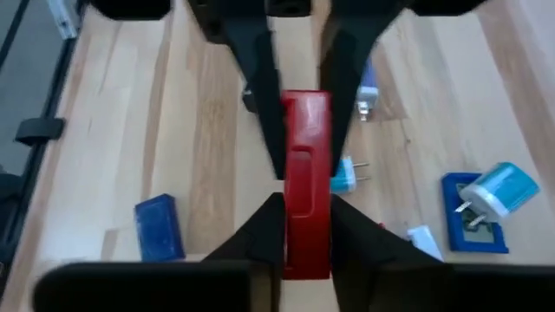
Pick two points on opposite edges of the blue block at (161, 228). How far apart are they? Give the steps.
Actual size ~ 3.6 cm
Edge pixels: (138, 233), (177, 225)
Size in the image = sqrt((177 - 138)**2 + (233 - 225)**2) = 40 px
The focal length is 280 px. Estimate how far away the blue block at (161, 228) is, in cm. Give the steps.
Depth = focal length * actual size / size in the image = 280 * 3.6 / 40 = 25.2 cm
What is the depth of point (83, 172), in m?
0.309
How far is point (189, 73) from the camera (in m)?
0.335
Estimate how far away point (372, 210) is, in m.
0.246
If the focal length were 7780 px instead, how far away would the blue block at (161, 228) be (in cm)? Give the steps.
Depth = focal length * actual size / size in the image = 7780 * 3.6 / 40 = 700.2 cm
